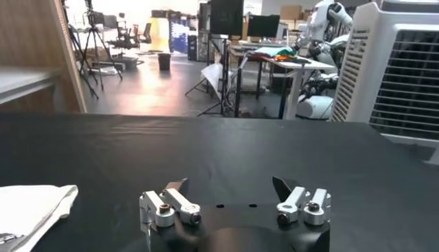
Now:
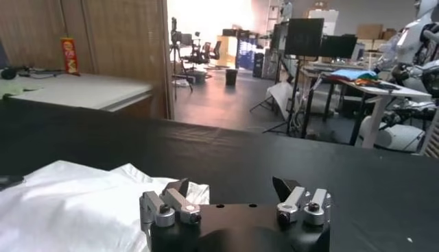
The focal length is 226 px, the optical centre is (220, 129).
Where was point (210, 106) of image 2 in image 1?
[143, 94]
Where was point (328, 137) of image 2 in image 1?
[261, 114]
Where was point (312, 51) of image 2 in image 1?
[235, 30]
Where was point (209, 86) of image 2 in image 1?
[142, 73]
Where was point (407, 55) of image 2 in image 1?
[318, 33]
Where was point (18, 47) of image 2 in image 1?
out of view
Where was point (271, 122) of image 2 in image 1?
[207, 104]
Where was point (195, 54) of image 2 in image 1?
[122, 38]
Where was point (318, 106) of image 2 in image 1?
[250, 85]
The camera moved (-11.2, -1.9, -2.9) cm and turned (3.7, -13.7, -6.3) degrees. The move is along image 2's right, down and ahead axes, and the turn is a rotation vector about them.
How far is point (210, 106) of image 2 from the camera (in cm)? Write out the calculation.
Same point in image 1: (143, 94)
Lens distortion: small
With the camera's turn undone = (143, 94) rotated by (-3.7, 13.7, 6.3) degrees = (203, 105)
Disparity in x = 203 - 210 = -7 px, too small to triangulate
Depth: about 364.0 cm
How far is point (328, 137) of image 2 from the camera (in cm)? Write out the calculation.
Same point in image 1: (261, 114)
Lens distortion: small
With the camera's turn undone = (261, 114) rotated by (-3.7, 13.7, 6.3) degrees = (321, 136)
Disparity in x = 321 - 328 = -7 px, too small to triangulate
Depth: about 269.0 cm
